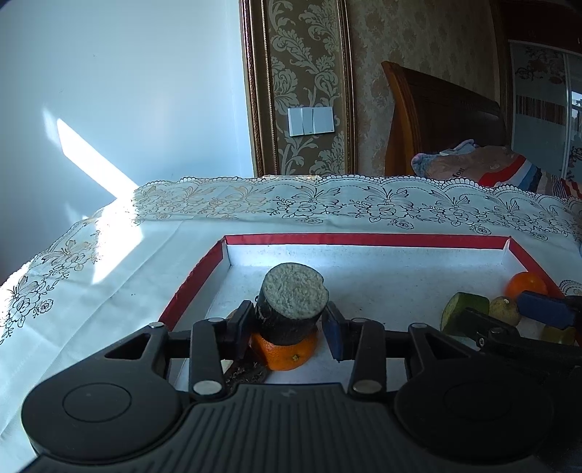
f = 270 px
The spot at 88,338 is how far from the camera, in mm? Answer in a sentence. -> Its depth is about 186 mm.
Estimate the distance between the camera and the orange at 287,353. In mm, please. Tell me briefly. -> 147 mm or so.
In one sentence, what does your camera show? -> My black gripper is over a white tray with a red rim that holds several pieces of fruit, on a table covered with a patterned white cloth.
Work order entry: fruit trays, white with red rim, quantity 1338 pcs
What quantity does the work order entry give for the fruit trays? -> 1338 pcs
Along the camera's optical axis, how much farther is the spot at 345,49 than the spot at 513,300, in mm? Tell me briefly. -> About 596 mm.
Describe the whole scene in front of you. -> A white tray with a red rim sits on a table with a lacy-patterned white cloth, and it holds orange, green and brownish fruit. A black gripper reaches over the tray, with a pale, round-ended object near its fingers. Behind the table are a plain pale wall, a doorway or opening beside patterned wallpaper with light switches, and what looks like a wooden headboard.
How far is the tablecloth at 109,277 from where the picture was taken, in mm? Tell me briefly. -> Roughly 269 mm from the viewpoint.
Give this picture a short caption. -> Gripper over a tray of fruit
